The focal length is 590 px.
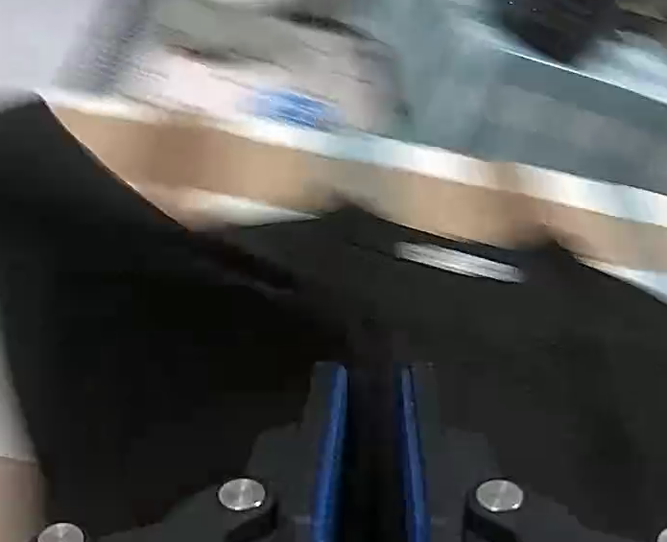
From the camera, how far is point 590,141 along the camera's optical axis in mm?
1038

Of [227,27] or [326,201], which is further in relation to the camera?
[227,27]

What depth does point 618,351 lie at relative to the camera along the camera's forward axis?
0.399 meters

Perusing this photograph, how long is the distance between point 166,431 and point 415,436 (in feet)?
0.691

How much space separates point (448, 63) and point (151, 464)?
0.974 m

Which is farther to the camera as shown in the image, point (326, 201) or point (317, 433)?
point (326, 201)

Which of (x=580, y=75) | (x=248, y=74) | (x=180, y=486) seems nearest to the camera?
(x=180, y=486)

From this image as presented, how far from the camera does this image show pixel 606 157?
103.6cm

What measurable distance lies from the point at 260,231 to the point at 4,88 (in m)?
1.217

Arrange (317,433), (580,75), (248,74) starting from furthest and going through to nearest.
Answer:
(248,74), (580,75), (317,433)

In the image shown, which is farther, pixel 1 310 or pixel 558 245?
pixel 558 245

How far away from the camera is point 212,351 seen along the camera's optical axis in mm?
305

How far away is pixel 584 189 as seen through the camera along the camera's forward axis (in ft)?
1.750

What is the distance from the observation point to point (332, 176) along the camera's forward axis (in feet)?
1.418

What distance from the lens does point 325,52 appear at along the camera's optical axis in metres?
1.526

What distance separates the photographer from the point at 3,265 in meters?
0.293

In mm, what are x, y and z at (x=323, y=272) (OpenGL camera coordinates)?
(-6, -1, -374)

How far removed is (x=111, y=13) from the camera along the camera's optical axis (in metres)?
1.556

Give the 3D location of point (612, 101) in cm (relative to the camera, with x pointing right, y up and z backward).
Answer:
(56.5, 34.0, -107.3)

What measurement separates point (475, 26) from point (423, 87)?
0.170m

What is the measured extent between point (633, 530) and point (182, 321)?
289 mm

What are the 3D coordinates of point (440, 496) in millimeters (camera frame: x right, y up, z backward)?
(15, -32, -79)

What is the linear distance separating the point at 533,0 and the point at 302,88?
60.4 centimetres
